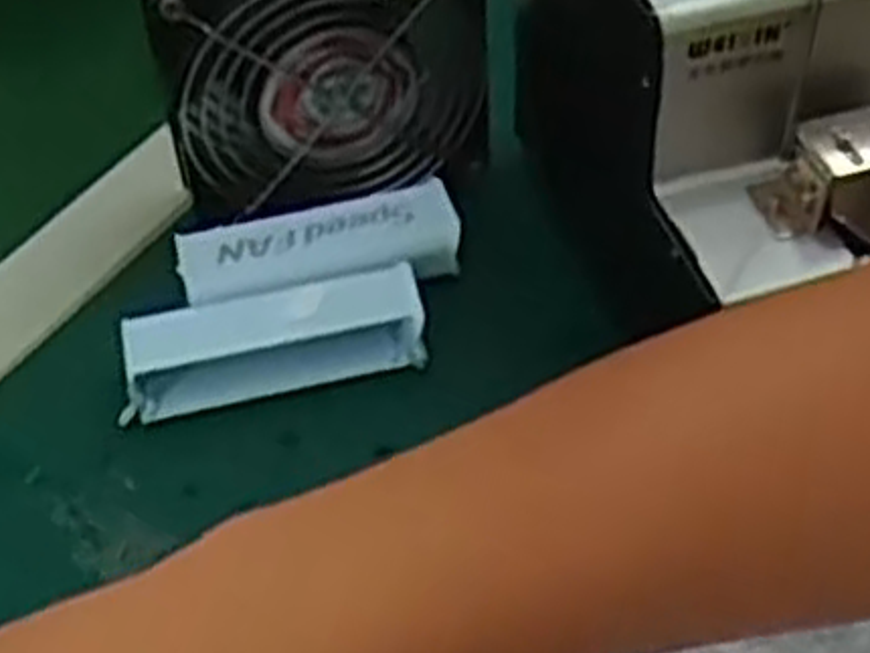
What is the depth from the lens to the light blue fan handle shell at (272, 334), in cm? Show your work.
Opposite edges: (123, 374), (425, 312)
Real size parallel to the image plane ≈ 10.8 cm
Size in pixels = √((425 - 123)² + (374 - 312)²) = 308 px
Focal length ≈ 1410 px
Distance = focal length × real size / size in pixels = 1410 × 10.8 / 308 = 49.4 cm
